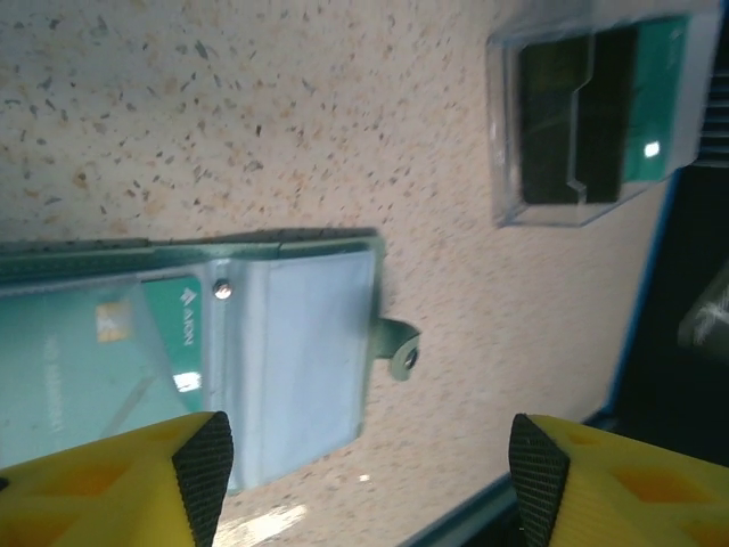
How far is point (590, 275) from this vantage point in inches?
16.47

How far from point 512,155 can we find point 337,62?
0.447 ft

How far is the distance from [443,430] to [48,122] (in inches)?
10.53

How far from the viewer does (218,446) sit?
3.49 inches

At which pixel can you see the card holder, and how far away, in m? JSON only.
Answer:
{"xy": [284, 343], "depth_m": 0.169}

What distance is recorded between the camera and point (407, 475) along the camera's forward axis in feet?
0.905

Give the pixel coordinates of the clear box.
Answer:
[592, 113]

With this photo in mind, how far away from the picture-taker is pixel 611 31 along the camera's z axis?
0.211 meters

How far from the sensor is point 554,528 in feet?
0.246

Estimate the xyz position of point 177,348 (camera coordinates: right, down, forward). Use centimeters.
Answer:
(-5.9, 2.4, 13.9)

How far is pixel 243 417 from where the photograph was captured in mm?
164

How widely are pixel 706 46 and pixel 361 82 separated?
21.2cm

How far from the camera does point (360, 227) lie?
0.196 meters

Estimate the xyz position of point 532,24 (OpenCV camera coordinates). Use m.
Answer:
(0.096, -0.141, 0.250)

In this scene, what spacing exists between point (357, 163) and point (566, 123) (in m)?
0.127

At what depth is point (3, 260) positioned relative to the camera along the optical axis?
111mm

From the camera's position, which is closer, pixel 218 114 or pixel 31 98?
pixel 31 98

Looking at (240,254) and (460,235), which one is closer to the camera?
(240,254)

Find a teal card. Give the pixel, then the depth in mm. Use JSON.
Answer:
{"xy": [91, 354], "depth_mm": 121}

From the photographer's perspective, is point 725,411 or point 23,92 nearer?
point 23,92
